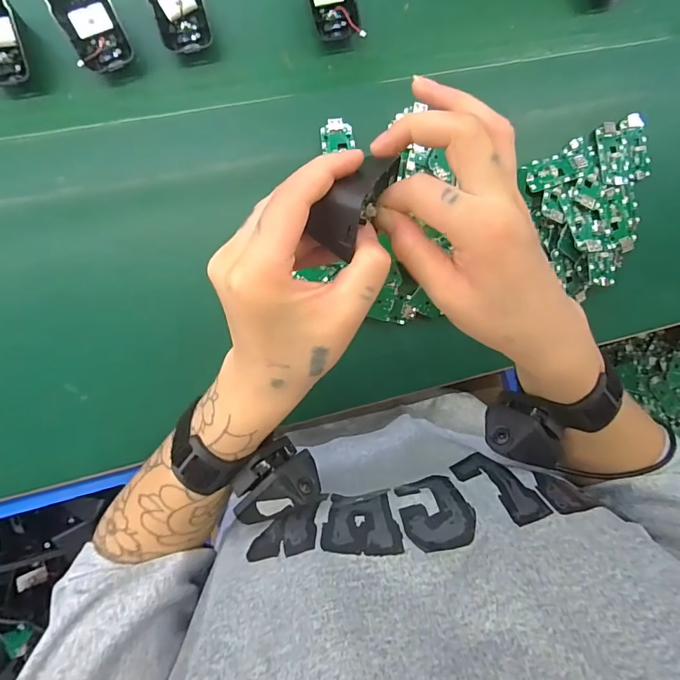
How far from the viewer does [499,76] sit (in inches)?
14.65

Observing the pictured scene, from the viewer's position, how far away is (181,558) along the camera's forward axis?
0.307 metres

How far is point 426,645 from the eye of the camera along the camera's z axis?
20.0 centimetres

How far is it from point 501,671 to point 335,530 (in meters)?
0.105

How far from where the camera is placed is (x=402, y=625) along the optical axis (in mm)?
211

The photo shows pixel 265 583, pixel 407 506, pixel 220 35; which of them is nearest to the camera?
pixel 265 583

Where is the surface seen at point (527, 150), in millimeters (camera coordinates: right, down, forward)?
(190, -192, 388)

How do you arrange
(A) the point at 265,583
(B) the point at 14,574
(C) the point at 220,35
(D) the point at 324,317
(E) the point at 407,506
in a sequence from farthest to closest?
(B) the point at 14,574 → (C) the point at 220,35 → (E) the point at 407,506 → (A) the point at 265,583 → (D) the point at 324,317

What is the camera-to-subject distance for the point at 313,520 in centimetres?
27.4

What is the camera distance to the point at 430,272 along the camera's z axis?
0.215 meters

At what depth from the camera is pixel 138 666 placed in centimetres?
24.9

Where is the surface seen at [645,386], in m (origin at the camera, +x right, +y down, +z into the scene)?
(0.536, 0.074, 0.717)

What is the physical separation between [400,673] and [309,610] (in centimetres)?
4.9

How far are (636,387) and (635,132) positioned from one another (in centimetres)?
49.0

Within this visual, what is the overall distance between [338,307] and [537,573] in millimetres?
161

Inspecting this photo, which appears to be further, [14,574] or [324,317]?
[14,574]

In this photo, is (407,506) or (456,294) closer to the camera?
(456,294)

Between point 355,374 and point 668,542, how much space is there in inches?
10.13

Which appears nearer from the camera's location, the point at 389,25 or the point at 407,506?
the point at 407,506

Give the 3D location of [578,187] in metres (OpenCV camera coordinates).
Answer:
(0.236, -0.151, 0.382)

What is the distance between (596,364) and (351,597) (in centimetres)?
19.0

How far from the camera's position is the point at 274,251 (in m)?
0.184

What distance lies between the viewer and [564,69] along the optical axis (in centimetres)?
36.1
